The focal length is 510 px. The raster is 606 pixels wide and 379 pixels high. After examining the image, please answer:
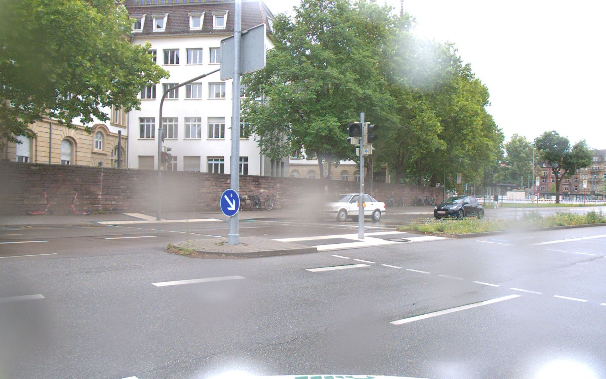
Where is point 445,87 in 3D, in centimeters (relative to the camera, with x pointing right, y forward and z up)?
(1230, 4553, 839)

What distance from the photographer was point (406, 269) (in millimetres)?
9610

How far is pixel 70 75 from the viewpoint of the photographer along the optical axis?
19.5 meters

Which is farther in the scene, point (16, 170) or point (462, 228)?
point (16, 170)

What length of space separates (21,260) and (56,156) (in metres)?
33.5

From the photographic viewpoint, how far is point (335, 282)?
26.6 ft

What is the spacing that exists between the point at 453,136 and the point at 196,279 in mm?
42995

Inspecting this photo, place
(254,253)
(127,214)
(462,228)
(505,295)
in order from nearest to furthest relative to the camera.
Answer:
1. (505,295)
2. (254,253)
3. (462,228)
4. (127,214)

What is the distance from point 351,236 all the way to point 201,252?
563cm

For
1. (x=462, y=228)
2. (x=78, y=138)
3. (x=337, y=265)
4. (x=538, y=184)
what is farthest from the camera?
(x=538, y=184)

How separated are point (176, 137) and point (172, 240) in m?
36.7

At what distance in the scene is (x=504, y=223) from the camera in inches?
729

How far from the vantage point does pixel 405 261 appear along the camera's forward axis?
10.8m

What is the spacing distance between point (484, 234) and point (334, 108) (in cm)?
2453

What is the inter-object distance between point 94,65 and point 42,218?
678 cm

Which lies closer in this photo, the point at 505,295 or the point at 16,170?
the point at 505,295

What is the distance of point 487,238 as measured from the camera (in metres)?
15.8

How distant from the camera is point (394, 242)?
13.8 m

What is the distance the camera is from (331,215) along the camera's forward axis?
24674 millimetres

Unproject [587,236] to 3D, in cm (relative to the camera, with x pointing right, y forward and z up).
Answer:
(988, 1799, -166)

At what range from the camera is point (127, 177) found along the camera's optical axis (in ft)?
88.8

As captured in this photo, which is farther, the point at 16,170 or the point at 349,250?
the point at 16,170

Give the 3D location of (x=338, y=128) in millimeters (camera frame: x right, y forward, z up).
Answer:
(2069, 34812, 3765)
